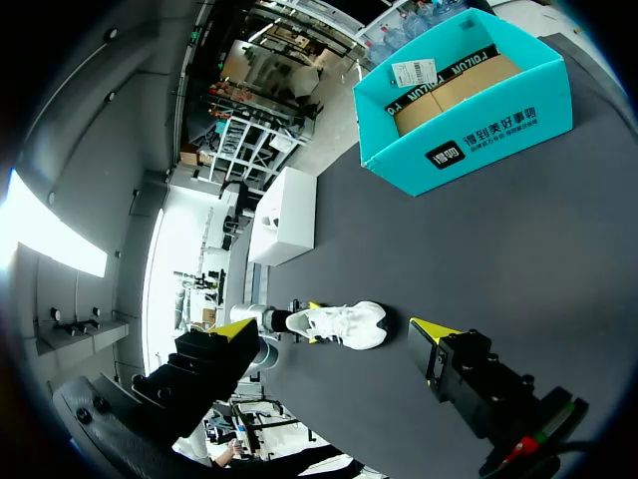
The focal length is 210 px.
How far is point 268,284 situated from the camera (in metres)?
1.054

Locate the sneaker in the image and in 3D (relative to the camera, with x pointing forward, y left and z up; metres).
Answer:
(344,323), at (0.409, -0.021, -0.160)

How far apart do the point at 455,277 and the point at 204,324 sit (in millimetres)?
4717

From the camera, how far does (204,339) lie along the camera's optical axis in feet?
0.233

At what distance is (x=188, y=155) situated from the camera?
3510 mm

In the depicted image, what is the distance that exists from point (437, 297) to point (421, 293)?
3.6 centimetres

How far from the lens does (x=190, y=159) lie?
3.665m

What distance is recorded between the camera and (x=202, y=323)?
3.590 meters

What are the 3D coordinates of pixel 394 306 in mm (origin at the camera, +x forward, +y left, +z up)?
(413, -126, -128)

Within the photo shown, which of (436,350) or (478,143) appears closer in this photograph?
(436,350)

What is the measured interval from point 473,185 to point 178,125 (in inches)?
194.85

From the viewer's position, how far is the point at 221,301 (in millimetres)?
3535

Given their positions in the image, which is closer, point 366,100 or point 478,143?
point 478,143

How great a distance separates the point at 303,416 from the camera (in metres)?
0.582

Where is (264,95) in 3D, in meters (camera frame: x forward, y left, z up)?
(2.782, 1.193, 2.584)

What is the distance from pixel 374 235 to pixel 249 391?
2.229m

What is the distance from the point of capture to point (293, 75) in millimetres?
3640

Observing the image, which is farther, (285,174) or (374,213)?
(285,174)
